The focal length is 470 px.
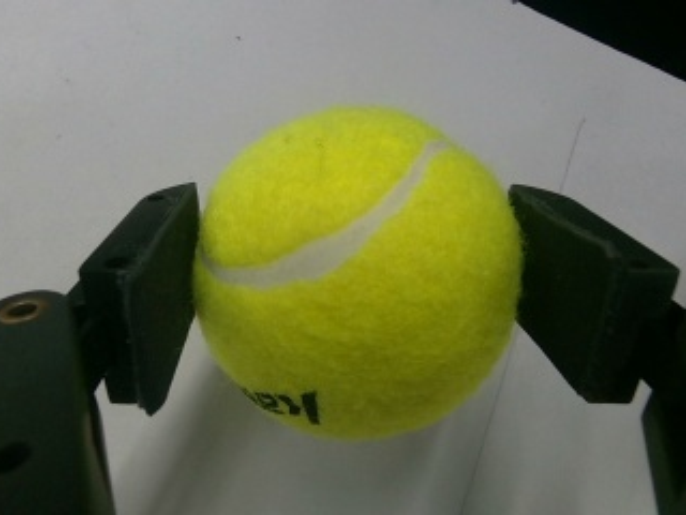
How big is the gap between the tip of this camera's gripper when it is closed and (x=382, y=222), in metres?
0.04

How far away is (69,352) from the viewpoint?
0.06m

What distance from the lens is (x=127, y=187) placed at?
0.16 m

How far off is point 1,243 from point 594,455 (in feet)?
0.65

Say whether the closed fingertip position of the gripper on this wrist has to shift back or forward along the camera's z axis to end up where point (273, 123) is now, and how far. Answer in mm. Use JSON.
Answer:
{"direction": "forward", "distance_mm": 74}

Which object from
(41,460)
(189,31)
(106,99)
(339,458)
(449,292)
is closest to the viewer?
(41,460)

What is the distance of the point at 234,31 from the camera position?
0.20m

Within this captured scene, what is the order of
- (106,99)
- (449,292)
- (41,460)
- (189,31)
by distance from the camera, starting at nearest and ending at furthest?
1. (41,460)
2. (449,292)
3. (106,99)
4. (189,31)

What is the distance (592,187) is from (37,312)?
20.7 cm

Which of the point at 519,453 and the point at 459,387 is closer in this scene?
the point at 459,387

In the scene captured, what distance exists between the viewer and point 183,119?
0.17 m

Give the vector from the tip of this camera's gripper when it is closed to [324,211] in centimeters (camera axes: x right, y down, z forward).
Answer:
(-0.2, -0.2, -4.3)

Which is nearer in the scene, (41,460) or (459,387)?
(41,460)

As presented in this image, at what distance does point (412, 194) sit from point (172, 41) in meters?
0.17

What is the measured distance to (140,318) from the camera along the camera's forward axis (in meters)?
0.07

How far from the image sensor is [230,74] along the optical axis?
7.40 inches

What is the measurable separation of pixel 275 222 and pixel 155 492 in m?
0.09

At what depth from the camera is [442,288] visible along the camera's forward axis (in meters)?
0.07

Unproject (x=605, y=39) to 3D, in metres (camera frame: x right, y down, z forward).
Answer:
(0.374, -0.311, 0.677)

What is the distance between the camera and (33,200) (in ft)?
0.48

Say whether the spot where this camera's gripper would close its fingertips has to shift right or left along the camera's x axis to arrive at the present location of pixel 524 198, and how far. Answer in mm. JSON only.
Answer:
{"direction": "right", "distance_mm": 39}

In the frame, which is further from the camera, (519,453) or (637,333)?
(519,453)

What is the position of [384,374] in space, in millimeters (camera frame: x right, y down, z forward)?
(6, 17, 67)

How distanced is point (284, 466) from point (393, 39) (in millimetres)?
188

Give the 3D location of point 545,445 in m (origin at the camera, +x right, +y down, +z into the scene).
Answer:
(0.064, 0.059, 0.150)

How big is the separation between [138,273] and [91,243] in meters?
0.09

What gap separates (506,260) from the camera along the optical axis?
7.6 cm
